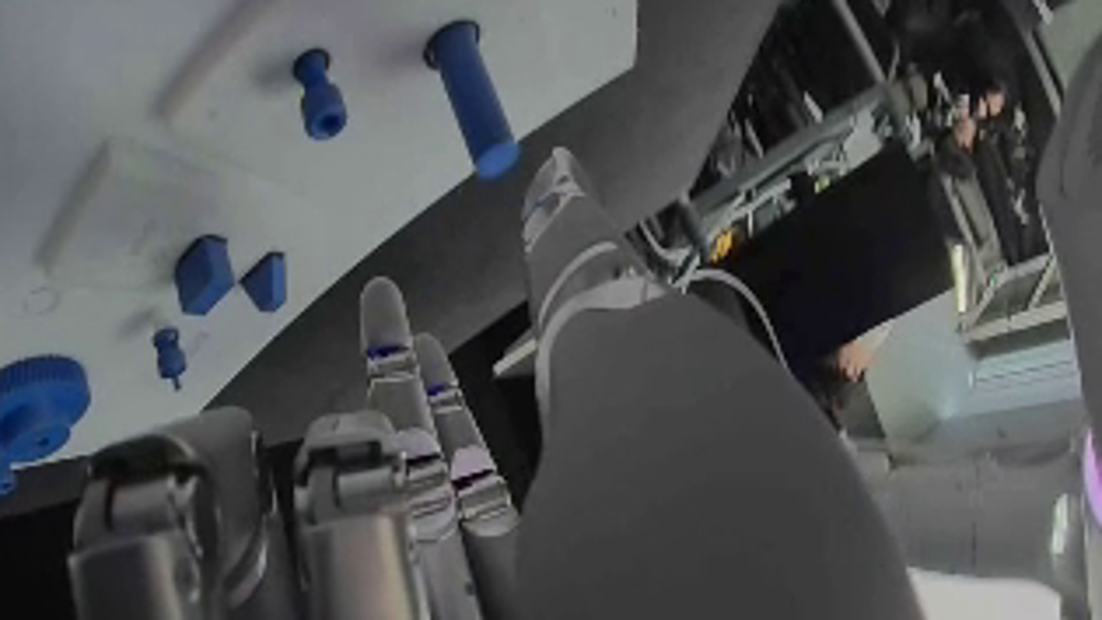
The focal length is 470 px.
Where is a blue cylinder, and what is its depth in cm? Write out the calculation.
Pixel: (453, 50)
Endpoints: (446, 26), (496, 175)
Size in the image = √((496 - 446)² + (175 - 26)²) = 157 px
Actual size ≈ 4.8 cm
Distance = focal length × actual size / size in the image = 470 × 4.8 / 157 = 14.4 cm
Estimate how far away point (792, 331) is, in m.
1.300
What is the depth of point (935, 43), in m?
1.857
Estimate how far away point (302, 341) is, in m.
0.317
